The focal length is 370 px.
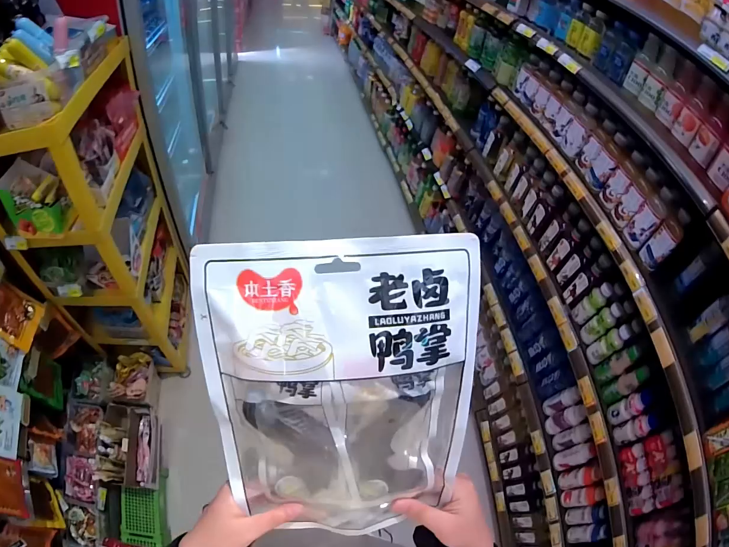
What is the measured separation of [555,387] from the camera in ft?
3.411

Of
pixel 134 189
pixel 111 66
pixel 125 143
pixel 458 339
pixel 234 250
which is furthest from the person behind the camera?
pixel 134 189

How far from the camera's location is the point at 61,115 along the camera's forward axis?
0.437m

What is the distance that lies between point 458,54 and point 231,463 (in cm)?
170.3

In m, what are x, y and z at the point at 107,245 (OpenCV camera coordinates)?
(-0.603, -0.055, 0.707)

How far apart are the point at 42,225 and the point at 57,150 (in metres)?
0.220

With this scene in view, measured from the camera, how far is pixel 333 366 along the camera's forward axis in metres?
0.229

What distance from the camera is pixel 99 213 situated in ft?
2.131

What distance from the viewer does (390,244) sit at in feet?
0.760

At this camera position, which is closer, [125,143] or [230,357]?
[230,357]

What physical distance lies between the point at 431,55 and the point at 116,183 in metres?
1.603

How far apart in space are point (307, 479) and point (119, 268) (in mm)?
842

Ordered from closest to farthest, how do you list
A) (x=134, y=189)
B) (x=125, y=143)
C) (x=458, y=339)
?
(x=458, y=339), (x=125, y=143), (x=134, y=189)

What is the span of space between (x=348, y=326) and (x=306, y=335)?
27 mm

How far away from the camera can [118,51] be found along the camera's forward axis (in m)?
0.629

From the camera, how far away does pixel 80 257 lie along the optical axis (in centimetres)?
78.4

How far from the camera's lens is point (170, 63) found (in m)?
1.261

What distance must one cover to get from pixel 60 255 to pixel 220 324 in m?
0.901

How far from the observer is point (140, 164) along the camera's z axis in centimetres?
101.8

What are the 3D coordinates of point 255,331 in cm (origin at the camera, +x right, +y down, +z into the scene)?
(-6.9, 3.8, 22.5)

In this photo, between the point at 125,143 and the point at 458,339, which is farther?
the point at 125,143

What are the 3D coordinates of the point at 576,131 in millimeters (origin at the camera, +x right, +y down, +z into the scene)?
(629, -389, 875)

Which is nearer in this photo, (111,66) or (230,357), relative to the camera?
(230,357)
